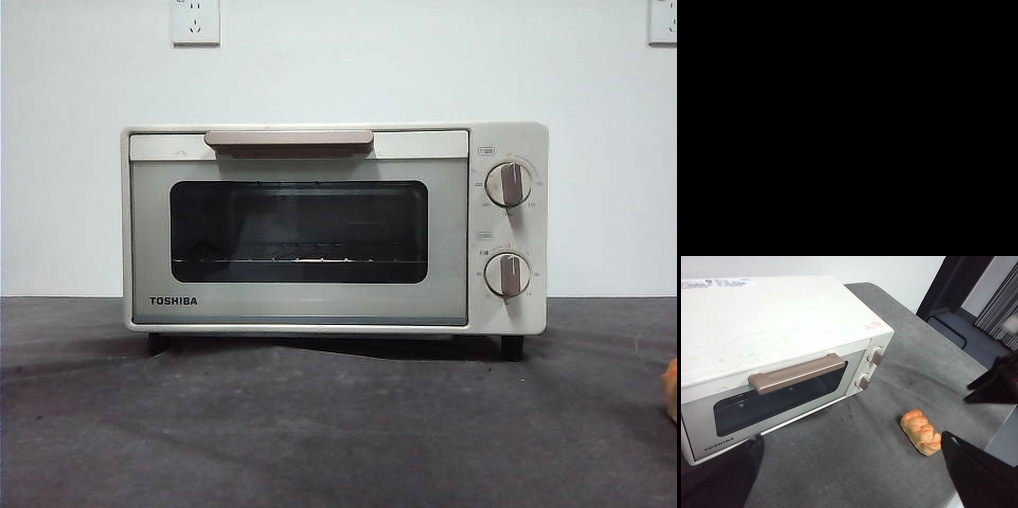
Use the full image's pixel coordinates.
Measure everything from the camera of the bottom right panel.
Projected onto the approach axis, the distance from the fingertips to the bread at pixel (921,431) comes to 34 cm.
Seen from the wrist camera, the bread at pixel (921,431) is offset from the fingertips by 15 cm right.
